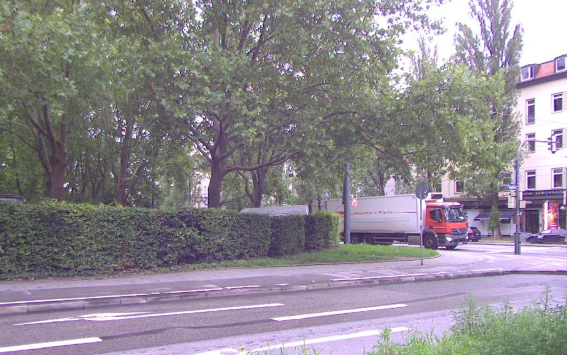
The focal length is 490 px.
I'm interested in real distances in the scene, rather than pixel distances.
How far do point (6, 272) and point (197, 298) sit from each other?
16.7 ft

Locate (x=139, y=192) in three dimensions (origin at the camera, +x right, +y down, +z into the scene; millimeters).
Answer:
(-15404, 1533, 51322)

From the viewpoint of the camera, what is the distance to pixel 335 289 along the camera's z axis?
11.6m

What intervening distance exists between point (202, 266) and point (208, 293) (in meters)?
3.98

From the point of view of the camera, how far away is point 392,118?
19.5 metres

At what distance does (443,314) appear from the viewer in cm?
824

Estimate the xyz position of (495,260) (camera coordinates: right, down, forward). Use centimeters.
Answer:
(785, 302, 1927)

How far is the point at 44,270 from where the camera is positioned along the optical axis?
1162 centimetres

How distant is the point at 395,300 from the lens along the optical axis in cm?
980

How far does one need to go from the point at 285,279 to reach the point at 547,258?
12.9 meters

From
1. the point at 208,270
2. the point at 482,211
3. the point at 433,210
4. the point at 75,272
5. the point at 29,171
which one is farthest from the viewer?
the point at 482,211

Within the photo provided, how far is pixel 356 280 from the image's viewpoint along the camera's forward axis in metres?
13.2

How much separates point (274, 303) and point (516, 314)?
15.3 feet

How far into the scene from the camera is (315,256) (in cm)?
1912

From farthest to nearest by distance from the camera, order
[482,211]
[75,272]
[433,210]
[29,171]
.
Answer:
[482,211] → [29,171] → [433,210] → [75,272]

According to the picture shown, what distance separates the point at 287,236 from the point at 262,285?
28.8ft

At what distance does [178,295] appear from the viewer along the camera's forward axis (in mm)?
10074

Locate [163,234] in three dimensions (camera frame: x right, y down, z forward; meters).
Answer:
(-3.55, 1.60, 14.13)

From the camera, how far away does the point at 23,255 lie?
37.4 ft

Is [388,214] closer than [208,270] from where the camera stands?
No

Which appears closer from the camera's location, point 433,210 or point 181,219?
point 181,219

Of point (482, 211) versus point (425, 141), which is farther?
point (482, 211)

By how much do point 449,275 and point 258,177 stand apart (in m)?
20.8
